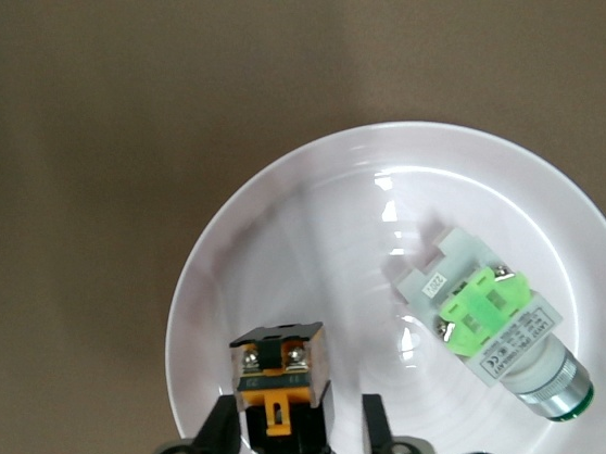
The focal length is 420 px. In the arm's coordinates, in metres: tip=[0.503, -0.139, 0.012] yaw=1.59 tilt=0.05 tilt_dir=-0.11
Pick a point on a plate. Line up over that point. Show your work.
Plate: pixel (308, 243)
Going straight down, the gripper lands at: (299, 415)
Gap right in the picture ≈ 0.004 m
Gap up in the picture ≈ 0.065 m
Picture right, in the arm's axes = (cos(yaw), sin(yaw)) = (cos(1.59), sin(1.59)) = (-0.019, 1.000)
Picture up, in the arm's axes = (-sin(yaw), cos(yaw)) = (-1.000, -0.019)
Move = gap right * picture right + gap up * picture up = 0.004 * (-0.019, 1.000) + 0.065 * (-1.000, -0.019) = (-0.065, 0.003) m
Goal = tip + move = (0.503, -0.139) + (-0.065, 0.003) = (0.438, -0.136) m
Distance to move = sqrt((-0.065)^2 + 0.003^2) = 0.065 m
Lined up before the move (within 0.02 m)? 0.065 >= 0.02, so no
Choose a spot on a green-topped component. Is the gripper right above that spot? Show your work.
Green-topped component: pixel (484, 304)
Going straight down, the gripper lands at: (299, 415)
Gap right in the picture ≈ 0.066 m
Gap up in the picture ≈ 0.047 m
Picture right, in the arm's axes = (cos(yaw), sin(yaw)) = (cos(1.59), sin(1.59)) = (-0.019, 1.000)
Picture up, in the arm's axes = (-sin(yaw), cos(yaw)) = (-1.000, -0.019)
Move = gap right * picture right + gap up * picture up = 0.066 * (-0.019, 1.000) + 0.047 * (-1.000, -0.019) = (-0.048, 0.065) m
Goal = tip + move = (0.503, -0.139) + (-0.048, 0.065) = (0.455, -0.074) m
Distance to move = sqrt((-0.048)^2 + 0.065^2) = 0.081 m
Lined up (within 0.02 m)? 0.081 >= 0.02, so no
